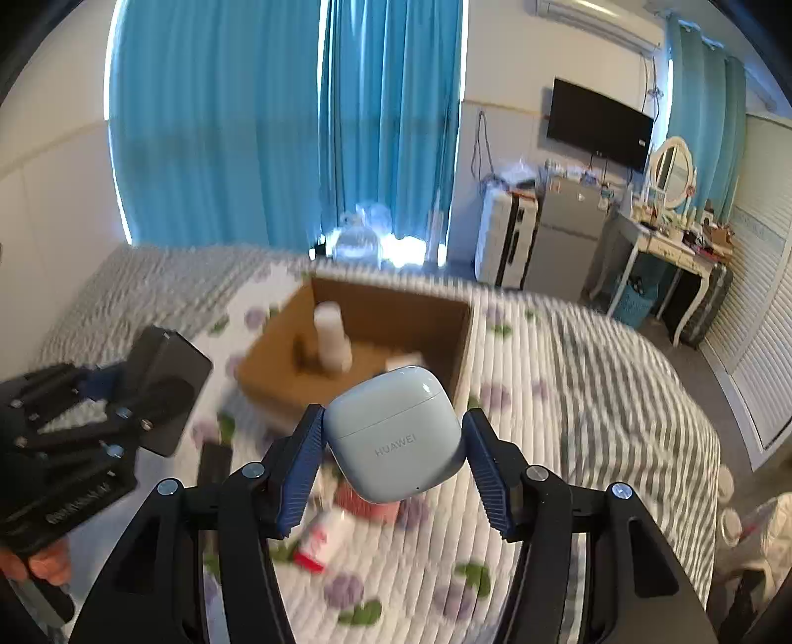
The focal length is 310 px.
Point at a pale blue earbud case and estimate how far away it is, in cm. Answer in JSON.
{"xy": [396, 431], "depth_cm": 10.0}
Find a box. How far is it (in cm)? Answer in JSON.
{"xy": [441, 317], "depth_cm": 39.0}
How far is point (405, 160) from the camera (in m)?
1.869
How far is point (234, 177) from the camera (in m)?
1.150
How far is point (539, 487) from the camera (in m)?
0.065
